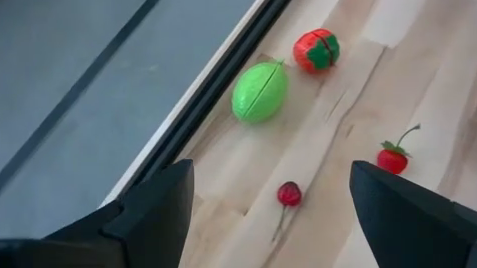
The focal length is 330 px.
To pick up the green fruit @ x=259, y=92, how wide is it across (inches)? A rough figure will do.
roughly 2 in
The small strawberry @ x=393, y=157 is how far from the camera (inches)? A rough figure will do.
I'd estimate 11 in.
